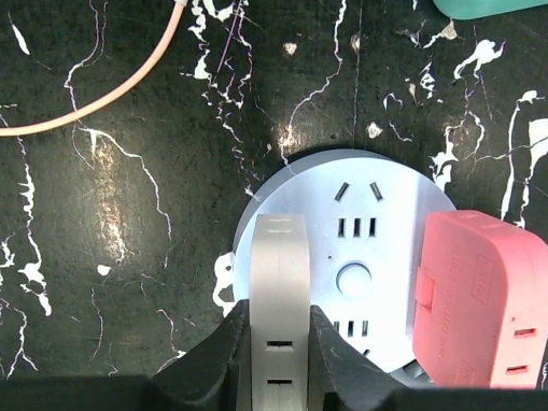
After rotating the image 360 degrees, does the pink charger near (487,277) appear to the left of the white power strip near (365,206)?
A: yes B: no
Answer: B
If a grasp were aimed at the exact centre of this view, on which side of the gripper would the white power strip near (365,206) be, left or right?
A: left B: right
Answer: B
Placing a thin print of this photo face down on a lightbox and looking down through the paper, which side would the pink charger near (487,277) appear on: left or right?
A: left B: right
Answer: A
